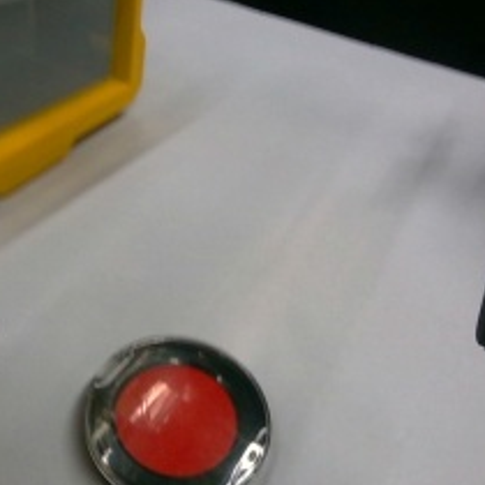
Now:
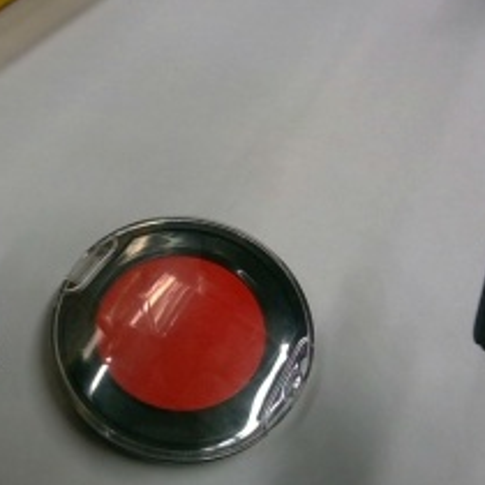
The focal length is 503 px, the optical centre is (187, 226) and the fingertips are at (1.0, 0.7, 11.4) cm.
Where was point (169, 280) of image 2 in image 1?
[169, 382]
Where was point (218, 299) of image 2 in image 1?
[203, 396]
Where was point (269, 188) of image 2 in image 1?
[244, 319]
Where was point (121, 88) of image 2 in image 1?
[137, 235]
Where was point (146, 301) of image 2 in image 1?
[153, 395]
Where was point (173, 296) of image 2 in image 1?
[172, 392]
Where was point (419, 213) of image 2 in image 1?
[356, 343]
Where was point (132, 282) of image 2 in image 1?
[143, 382]
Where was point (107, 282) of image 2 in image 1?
[124, 381]
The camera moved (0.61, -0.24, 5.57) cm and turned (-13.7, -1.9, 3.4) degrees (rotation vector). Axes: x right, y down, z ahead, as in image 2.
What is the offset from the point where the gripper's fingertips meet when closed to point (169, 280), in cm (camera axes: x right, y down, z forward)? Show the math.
Same point in image 1: (169, 382)
Lens distortion: small
Corrected for the turn = (169, 382) rotated by (13.7, 1.9, -3.4) degrees = (192, 257)
Shift in x = 192 - 169 = 23 px
Pixels from centre = 192 - 187 = 5 px
Depth = (focal length * move right - pixels from centre * move ahead) / shift = (503 * 0.61 - 5 * 5.57) / 23 = (306.83 - 27.85) / 23 = 278.98 / 23 = 12.1 cm
Right of the camera = (x - centre x) * depth / focal length = (169 - 187) * 12.1 / 503 = -0.4 cm
Down from the camera = (y - centre y) * depth / focal length = (280 - 226) * 12.1 / 503 = 1.3 cm
Offset = (right, down, depth) - fingertips = (-0.4, 1.3, 12.1) - (1.0, 0.7, 11.4) = (-1.4, 0.6, 0.7) cm
Is that point where the fingertips would close? maybe
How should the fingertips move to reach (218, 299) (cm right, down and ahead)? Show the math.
Same point in image 1: (203, 396)
Lens distortion: small
Corrected for the turn = (203, 396) rotated by (13.7, 1.9, -3.4) degrees = (225, 268)
Shift in y = 268 - 299 = -31 px
Pixels from centre = 268 - 226 = 42 px
Depth = (focal length * move down - pixels from centre * move ahead) / shift = (503 * (-0.24) - 42 * 5.57) / (-31) = (-120.72 - 233.94) / (-31) = -354.66 / (-31) = 11.4 cm
Right of the camera = (x - centre x) * depth / focal length = (218 - 187) * 11.4 / 503 = 0.7 cm
Down from the camera = (y - centre y) * depth / focal length = (299 - 226) * 11.4 / 503 = 1.7 cm
Offset = (right, down, depth) - fingertips = (0.7, 1.7, 11.4) - (1.0, 0.7, 11.4) = (-0.3, 1.0, 0.0) cm
Is that point where the fingertips would close? yes
